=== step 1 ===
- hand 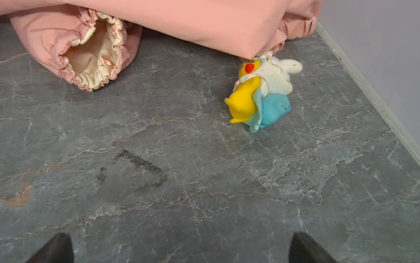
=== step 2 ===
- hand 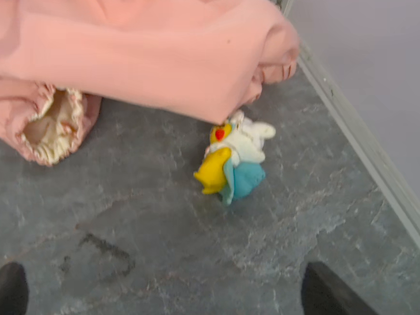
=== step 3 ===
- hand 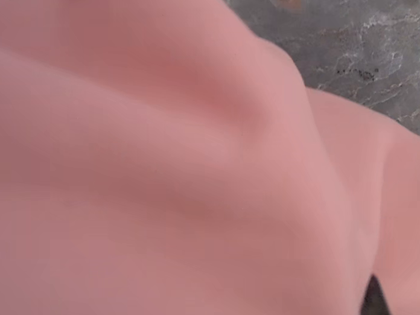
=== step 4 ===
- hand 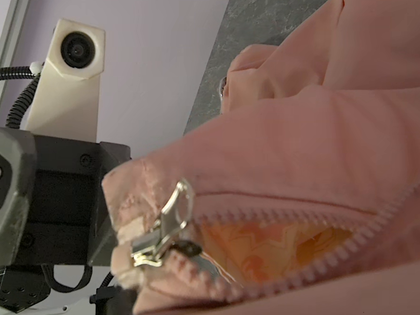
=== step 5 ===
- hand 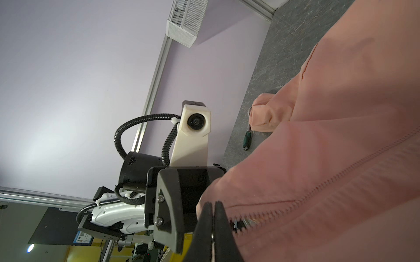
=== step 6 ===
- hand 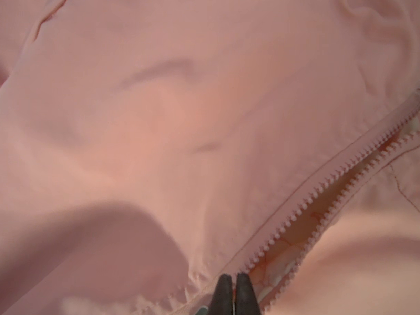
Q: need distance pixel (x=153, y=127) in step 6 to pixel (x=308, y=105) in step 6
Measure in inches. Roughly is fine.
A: 4 in.
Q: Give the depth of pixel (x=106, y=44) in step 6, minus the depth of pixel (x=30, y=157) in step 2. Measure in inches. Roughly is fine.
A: -3 in.
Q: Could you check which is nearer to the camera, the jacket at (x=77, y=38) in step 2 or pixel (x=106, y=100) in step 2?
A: The jacket at (x=77, y=38) in step 2.
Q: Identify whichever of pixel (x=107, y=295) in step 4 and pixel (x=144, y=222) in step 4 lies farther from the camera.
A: Pixel (x=107, y=295) in step 4.
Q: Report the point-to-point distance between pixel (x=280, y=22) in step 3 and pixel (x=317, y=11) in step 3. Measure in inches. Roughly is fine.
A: 1 in.
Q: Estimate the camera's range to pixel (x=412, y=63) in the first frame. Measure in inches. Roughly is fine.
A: 11 in.
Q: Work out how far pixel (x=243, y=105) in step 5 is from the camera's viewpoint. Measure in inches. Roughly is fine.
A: 26 in.
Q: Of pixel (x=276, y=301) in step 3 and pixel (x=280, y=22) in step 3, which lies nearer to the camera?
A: Pixel (x=276, y=301) in step 3.
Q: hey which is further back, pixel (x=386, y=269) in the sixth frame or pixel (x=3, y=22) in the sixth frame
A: Pixel (x=3, y=22) in the sixth frame.
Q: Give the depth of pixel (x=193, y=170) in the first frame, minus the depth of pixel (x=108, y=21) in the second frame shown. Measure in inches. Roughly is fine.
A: -3 in.
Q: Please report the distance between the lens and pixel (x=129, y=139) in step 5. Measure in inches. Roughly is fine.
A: 25 in.
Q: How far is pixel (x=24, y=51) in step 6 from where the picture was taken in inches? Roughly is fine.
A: 7 in.
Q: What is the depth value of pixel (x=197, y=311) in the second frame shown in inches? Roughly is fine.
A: 9 in.
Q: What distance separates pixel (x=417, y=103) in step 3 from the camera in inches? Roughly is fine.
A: 10 in.
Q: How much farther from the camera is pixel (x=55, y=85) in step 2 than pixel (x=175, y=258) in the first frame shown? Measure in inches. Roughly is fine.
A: 2 in.
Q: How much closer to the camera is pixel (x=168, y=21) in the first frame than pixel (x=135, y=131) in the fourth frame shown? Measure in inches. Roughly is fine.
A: 19 in.
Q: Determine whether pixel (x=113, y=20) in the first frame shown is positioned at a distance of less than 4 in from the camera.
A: No.
